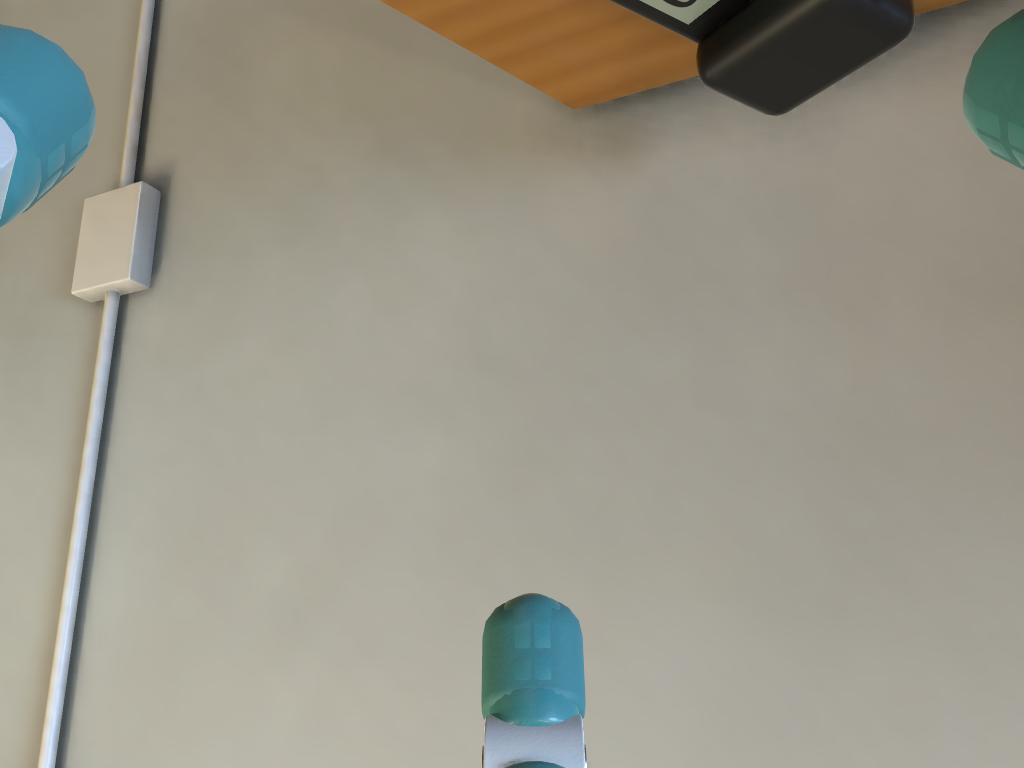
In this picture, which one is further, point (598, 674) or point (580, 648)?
point (598, 674)

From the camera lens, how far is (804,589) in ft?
1.476

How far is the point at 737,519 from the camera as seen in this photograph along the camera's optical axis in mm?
472

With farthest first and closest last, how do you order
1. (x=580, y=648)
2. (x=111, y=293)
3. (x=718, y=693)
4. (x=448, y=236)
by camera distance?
1. (x=111, y=293)
2. (x=448, y=236)
3. (x=718, y=693)
4. (x=580, y=648)

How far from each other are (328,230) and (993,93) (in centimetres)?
57.0

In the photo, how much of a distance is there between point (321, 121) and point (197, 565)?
31.2 cm

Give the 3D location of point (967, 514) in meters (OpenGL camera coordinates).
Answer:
(0.201, -0.058, -0.429)

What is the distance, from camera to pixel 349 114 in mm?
666

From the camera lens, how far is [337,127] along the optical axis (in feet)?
2.191

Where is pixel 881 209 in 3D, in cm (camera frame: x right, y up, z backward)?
(18.4, 8.7, -48.4)

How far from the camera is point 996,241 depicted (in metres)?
0.455

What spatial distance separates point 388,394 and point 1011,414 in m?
0.335

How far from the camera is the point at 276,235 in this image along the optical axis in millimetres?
665

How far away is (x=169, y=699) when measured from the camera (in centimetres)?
59.4

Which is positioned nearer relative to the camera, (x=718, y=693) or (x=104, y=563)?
(x=718, y=693)

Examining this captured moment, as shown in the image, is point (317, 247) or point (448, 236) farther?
point (317, 247)

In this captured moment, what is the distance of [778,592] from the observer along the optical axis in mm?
455

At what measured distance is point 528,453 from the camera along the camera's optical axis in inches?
20.98

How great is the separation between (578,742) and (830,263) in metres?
0.383

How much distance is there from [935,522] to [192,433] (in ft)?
1.500

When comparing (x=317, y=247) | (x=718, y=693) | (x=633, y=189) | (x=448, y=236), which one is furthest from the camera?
(x=317, y=247)

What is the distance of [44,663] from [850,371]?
1.787 ft

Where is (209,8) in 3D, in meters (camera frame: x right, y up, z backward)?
(-0.240, 0.297, -0.767)
